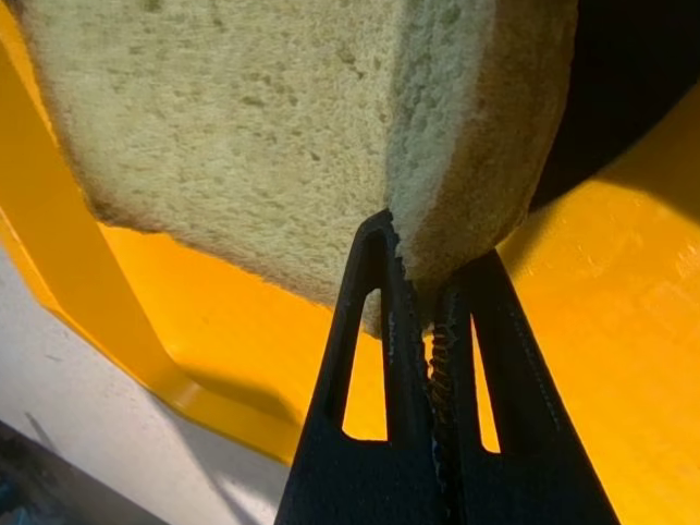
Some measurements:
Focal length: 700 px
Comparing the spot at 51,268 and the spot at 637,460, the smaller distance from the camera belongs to the spot at 637,460.
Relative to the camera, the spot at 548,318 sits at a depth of 15.4 cm.
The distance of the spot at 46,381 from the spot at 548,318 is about 44.5 cm.
